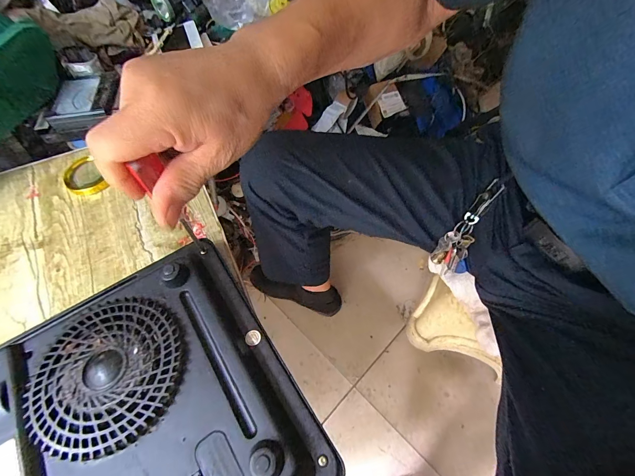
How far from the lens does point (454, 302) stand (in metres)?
0.619

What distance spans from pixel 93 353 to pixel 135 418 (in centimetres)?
6.9

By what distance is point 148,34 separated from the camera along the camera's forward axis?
0.661 metres

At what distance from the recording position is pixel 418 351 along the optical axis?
0.768 metres

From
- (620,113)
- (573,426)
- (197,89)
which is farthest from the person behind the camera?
(573,426)

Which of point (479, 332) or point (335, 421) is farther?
point (335, 421)

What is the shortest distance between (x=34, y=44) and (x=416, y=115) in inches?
39.25

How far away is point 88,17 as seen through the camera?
0.583 metres

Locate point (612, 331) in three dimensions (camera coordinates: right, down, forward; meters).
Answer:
(0.325, 0.103, 0.336)

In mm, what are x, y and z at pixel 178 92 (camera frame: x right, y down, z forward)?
(-79, -83, 174)

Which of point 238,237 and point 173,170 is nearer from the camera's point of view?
point 173,170

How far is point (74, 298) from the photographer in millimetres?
351

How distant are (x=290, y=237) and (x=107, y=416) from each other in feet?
1.079

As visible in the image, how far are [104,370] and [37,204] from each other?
315mm

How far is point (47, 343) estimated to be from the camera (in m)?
0.269

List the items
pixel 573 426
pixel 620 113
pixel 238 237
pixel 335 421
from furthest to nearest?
1. pixel 238 237
2. pixel 335 421
3. pixel 573 426
4. pixel 620 113

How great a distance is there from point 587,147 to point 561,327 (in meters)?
0.236

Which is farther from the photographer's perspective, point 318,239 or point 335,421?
point 335,421

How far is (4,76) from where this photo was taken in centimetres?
46.0

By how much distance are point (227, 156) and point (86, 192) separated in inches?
13.22

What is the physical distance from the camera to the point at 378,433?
2.223ft

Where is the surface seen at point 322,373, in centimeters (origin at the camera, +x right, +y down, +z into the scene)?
(1.2, 32.9, 74.2)

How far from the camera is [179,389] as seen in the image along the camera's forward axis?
255 mm
